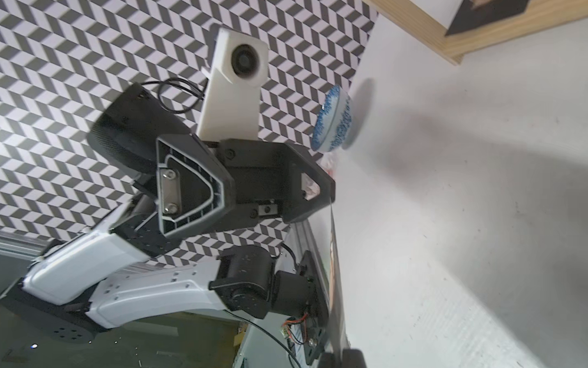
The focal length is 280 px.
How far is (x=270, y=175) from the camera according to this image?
0.243 m

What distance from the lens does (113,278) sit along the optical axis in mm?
411

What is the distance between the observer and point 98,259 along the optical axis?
361 millimetres

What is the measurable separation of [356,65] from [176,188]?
20.86 inches

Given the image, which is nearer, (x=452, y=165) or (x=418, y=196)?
(x=452, y=165)

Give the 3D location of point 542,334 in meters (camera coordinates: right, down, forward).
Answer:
(0.129, 0.073, 0.127)

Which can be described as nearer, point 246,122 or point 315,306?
point 246,122

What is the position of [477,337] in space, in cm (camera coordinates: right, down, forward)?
(11.4, 8.9, 15.6)

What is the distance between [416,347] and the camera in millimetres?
197

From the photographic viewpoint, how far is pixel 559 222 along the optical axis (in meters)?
0.135

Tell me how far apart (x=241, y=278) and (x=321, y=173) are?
8.66 inches

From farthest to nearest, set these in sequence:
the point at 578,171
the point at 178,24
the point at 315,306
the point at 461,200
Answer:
1. the point at 178,24
2. the point at 315,306
3. the point at 461,200
4. the point at 578,171

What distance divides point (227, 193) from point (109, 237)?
0.856 feet

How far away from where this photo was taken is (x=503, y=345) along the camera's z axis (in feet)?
0.465

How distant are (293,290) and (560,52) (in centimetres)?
36.1

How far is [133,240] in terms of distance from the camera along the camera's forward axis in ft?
1.149

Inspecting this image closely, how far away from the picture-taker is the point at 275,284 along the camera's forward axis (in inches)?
15.59

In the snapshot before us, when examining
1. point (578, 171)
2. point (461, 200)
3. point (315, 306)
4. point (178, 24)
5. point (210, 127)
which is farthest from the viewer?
point (178, 24)

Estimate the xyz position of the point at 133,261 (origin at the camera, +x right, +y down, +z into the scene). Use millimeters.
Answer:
(-207, 96, 374)

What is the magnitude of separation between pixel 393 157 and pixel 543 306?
0.635 ft

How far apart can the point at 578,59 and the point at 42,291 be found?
559 millimetres

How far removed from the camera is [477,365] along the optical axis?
15.1 cm

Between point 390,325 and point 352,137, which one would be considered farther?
point 352,137
